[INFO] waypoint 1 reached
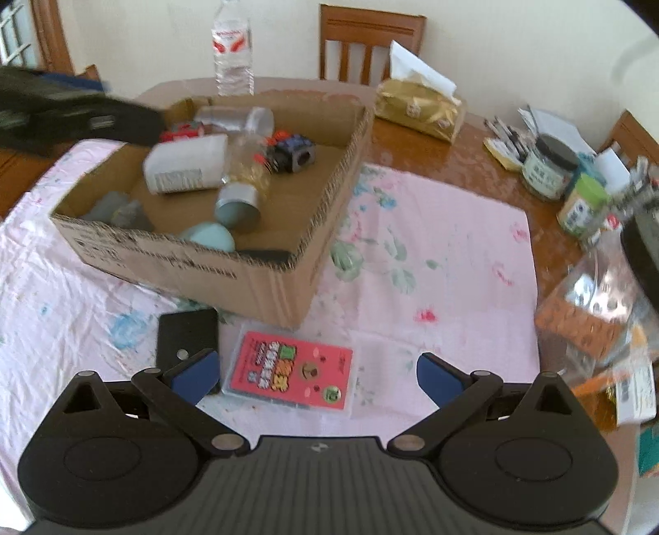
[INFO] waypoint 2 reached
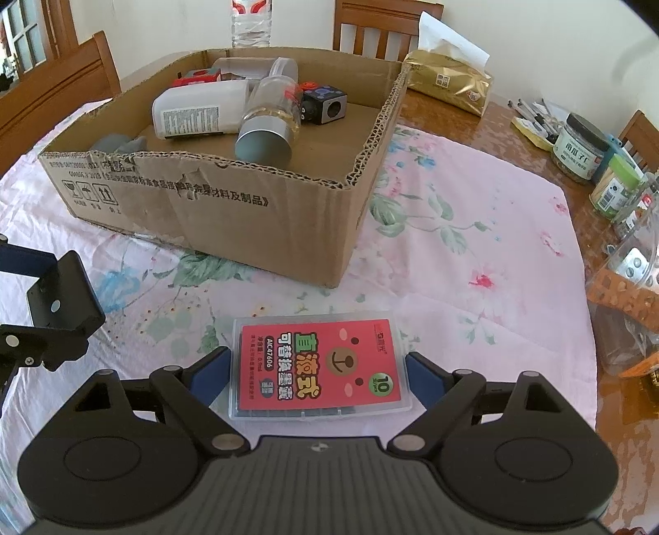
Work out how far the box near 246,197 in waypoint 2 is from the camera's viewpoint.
5.1 in.

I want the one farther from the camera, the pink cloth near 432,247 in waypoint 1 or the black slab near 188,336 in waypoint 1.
The pink cloth.

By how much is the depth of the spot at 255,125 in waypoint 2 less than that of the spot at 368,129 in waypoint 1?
4.6 in.

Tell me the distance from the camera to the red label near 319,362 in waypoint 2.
5.5 in.

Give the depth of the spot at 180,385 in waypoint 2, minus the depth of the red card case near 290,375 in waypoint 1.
-4.6 in.

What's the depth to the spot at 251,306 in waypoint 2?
6.7 in.

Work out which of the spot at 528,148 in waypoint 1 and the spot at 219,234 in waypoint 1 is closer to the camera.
The spot at 219,234 in waypoint 1.

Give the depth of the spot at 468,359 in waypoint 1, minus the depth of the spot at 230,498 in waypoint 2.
6.7 in.

